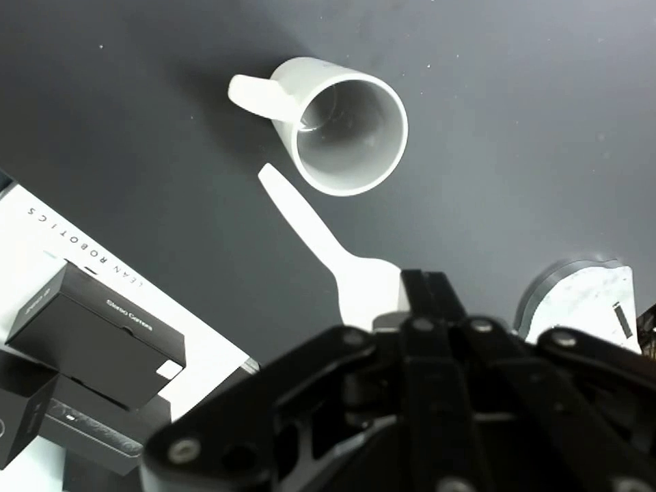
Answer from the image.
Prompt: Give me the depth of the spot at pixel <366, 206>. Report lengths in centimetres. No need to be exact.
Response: It's roughly 53 cm from the lens.

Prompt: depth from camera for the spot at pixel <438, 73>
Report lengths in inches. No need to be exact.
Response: It's roughly 19 in from the lens.

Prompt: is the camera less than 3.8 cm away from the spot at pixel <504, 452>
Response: No

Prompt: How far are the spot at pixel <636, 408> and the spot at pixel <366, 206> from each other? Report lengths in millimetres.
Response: Around 430 mm, point to point.

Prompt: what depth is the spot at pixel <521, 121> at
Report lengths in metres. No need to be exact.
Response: It's 0.54 m away.

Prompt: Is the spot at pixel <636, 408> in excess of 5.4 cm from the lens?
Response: Yes

